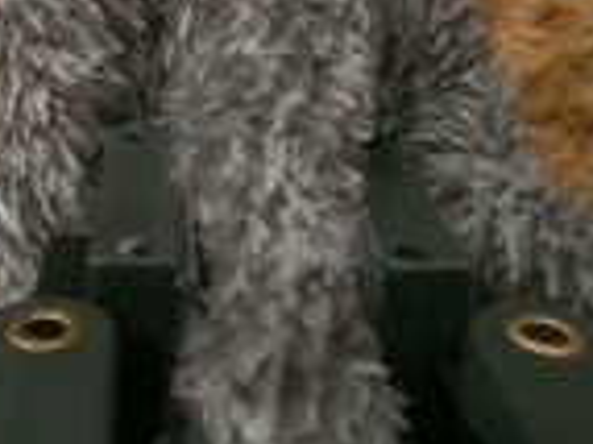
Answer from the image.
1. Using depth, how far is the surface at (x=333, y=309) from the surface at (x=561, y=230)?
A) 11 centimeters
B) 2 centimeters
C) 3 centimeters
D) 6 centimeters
C
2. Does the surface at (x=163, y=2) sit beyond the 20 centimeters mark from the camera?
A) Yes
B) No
B
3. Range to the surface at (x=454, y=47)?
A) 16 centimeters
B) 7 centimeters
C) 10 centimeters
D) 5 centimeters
C
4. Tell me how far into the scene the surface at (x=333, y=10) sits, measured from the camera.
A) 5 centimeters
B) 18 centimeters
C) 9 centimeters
C
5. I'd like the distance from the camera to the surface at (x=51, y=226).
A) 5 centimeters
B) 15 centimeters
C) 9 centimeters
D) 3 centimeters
C
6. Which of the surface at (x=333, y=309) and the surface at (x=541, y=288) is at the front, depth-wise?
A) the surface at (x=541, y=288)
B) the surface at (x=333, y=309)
B
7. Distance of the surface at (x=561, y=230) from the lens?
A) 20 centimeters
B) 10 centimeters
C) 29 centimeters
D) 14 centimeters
B
